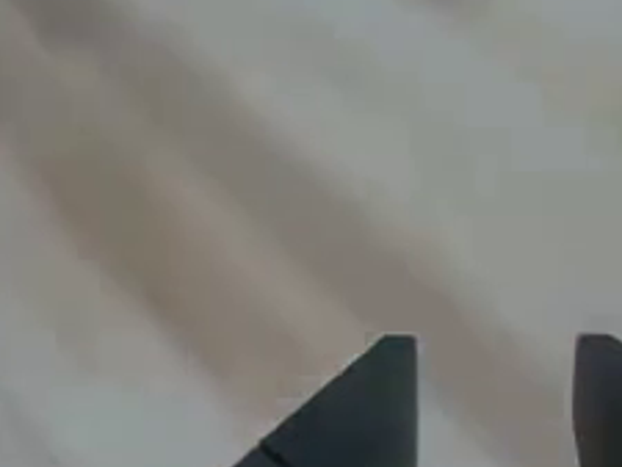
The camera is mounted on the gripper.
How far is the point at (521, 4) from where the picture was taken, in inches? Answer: 14.9 inches
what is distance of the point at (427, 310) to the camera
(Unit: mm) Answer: 288 millimetres
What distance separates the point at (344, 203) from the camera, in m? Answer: 0.316 metres
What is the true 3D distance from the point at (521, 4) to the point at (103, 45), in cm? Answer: 17.3 centimetres
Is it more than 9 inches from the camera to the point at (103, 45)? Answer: Yes
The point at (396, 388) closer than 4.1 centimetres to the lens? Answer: No
